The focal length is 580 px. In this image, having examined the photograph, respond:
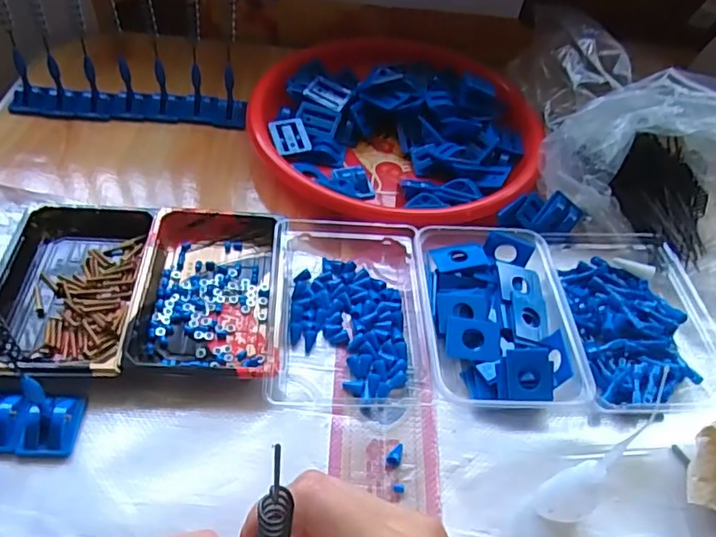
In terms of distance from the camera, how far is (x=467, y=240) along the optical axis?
498 millimetres

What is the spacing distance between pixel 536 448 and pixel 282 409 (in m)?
0.182

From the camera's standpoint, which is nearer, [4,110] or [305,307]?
[305,307]

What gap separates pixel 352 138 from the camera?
62.0 cm

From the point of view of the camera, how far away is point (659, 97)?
52.7 cm

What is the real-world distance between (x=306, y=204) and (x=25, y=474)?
1.000 ft

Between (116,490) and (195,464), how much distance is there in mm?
49

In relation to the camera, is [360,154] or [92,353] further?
[360,154]

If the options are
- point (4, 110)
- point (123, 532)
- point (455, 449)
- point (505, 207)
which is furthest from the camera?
point (4, 110)

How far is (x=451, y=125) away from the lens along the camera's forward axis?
1.963 feet

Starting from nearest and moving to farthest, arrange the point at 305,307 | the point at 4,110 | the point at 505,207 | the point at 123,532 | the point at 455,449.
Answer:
the point at 123,532, the point at 455,449, the point at 305,307, the point at 505,207, the point at 4,110

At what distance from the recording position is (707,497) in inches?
14.72

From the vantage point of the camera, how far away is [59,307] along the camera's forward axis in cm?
44.7

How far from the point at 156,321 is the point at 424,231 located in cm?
23.0

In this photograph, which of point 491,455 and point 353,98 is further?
point 353,98

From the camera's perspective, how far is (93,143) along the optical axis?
0.603 metres

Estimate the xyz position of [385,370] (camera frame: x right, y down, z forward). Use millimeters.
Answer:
(21, 77, 436)

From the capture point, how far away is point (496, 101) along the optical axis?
643mm

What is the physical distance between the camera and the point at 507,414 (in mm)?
432

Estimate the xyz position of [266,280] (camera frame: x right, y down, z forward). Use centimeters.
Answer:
(-7.6, 1.0, 48.1)

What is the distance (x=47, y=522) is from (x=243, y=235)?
0.864ft

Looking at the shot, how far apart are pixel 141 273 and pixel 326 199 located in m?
0.175

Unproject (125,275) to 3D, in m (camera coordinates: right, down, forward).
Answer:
(-0.190, 0.006, 0.473)
